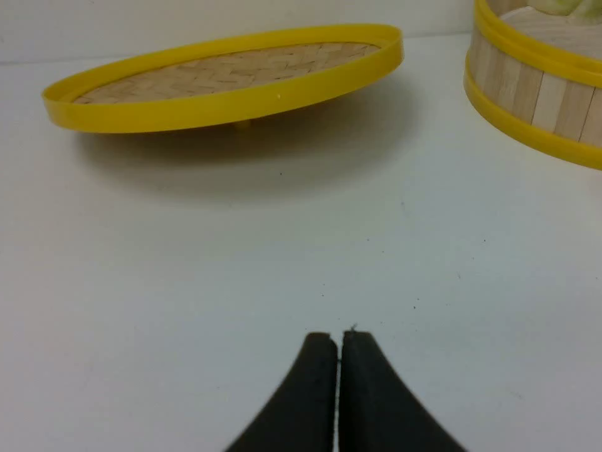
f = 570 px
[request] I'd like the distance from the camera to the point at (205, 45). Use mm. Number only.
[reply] 520
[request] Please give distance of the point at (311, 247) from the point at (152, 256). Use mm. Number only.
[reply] 93
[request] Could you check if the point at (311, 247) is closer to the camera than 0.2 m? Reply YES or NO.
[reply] NO.
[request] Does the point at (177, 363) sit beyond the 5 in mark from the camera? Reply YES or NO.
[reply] YES.
